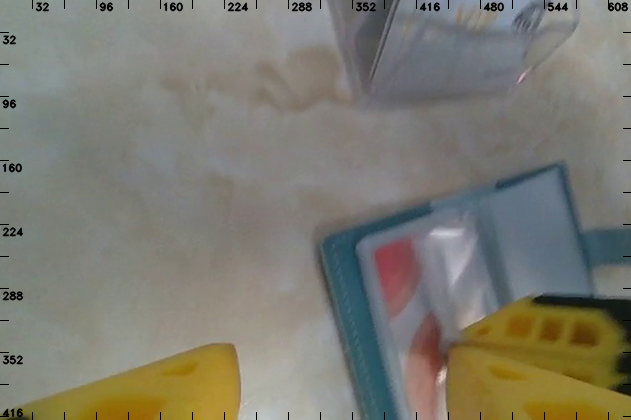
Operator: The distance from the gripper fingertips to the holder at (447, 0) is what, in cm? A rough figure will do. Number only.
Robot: 15
